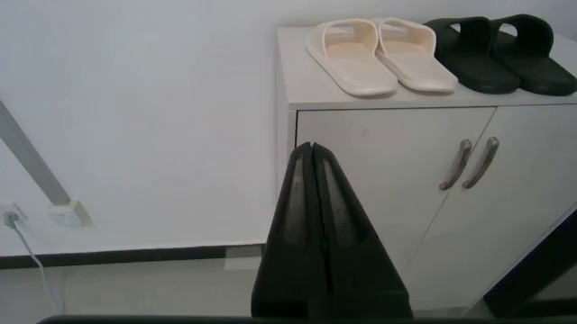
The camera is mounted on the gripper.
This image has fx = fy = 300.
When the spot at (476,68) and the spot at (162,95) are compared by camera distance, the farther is the spot at (162,95).
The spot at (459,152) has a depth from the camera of 360 mm.
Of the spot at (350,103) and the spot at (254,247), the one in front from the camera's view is the spot at (350,103).
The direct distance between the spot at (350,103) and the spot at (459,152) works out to 169 mm.
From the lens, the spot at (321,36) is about 339 mm away.
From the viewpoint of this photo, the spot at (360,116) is 306 mm away.
